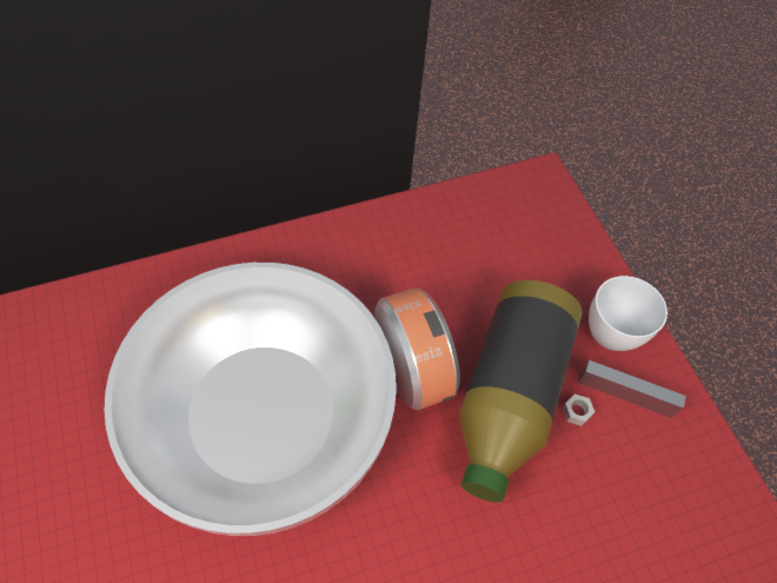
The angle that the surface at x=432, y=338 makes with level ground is 19°.
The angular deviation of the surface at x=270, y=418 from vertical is 90°.
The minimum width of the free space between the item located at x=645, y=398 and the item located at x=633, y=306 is 21 mm.
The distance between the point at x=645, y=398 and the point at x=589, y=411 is 44 mm.
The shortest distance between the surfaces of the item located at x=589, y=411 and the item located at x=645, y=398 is 15 mm.
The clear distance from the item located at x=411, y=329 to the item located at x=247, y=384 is 3 mm.
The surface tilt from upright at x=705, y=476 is 90°.
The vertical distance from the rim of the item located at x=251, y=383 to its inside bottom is 55 mm.
